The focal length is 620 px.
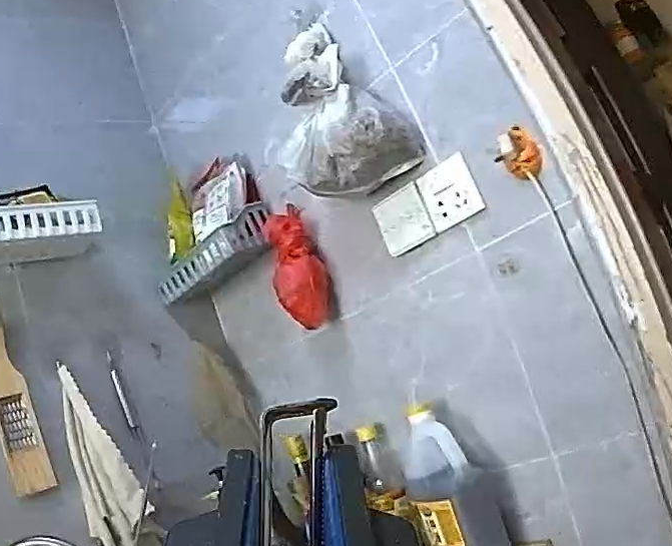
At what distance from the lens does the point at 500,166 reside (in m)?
0.791

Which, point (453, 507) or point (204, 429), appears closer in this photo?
point (453, 507)

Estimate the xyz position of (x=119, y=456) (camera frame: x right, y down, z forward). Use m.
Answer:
(-0.330, 0.281, 0.876)

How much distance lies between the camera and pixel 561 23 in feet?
4.887

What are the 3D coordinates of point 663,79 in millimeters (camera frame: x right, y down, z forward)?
(1068, -632, 1726)

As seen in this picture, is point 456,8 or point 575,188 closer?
point 575,188

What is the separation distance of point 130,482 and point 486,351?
0.560 meters

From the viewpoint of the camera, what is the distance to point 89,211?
0.982m

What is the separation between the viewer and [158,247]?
1.195 metres

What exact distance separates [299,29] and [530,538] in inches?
34.69

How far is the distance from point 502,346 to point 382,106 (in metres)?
0.376

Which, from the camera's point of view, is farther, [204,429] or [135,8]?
[135,8]

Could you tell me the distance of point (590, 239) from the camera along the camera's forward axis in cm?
72.1

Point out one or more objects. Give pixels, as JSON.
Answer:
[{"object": "thin bent-wire utensil", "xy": [265, 536]}]

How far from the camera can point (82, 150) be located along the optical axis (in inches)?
45.70

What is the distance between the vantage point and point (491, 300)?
817 mm

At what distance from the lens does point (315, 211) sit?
3.327 feet

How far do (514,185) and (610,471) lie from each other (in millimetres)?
392
